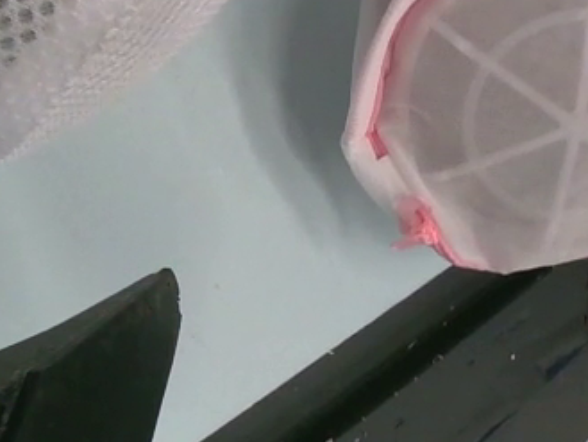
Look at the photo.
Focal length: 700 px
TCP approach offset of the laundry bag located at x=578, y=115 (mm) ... 124
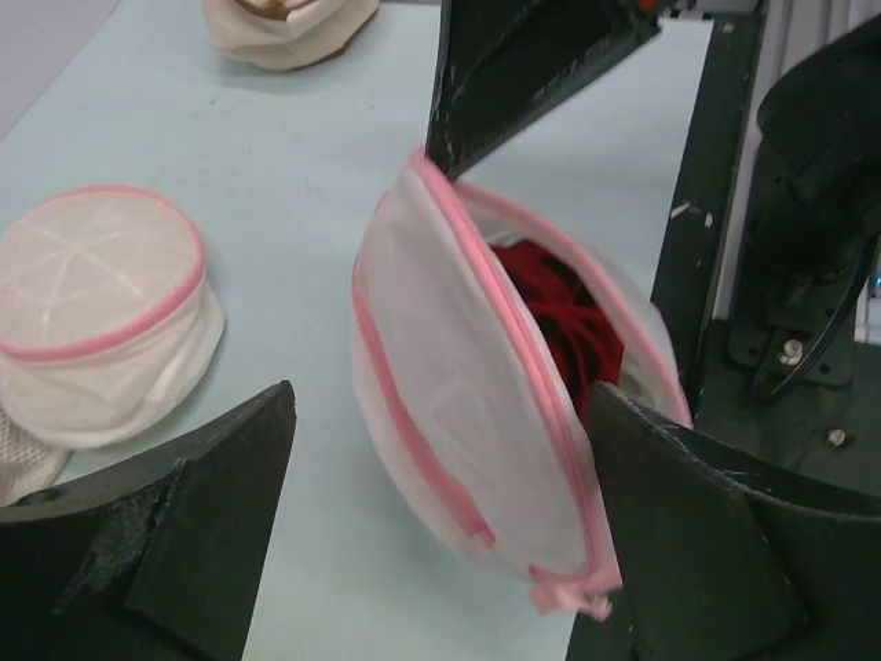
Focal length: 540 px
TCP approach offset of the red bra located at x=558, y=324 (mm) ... 53
